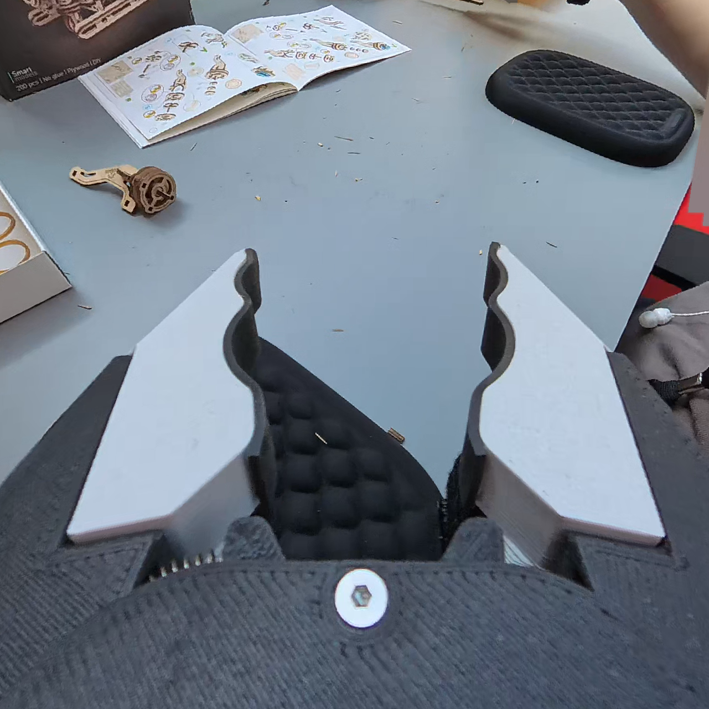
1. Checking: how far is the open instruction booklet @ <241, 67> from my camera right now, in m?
0.381 meters or so.
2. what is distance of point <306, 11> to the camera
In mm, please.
Estimated at 483 millimeters.
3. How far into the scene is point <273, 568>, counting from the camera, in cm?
It's 5.8 centimeters away.
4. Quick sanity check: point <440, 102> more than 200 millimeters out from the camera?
Yes.
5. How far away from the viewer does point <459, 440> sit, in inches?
Roughly 9.2 inches from the viewpoint.
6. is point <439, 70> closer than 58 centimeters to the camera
Yes.
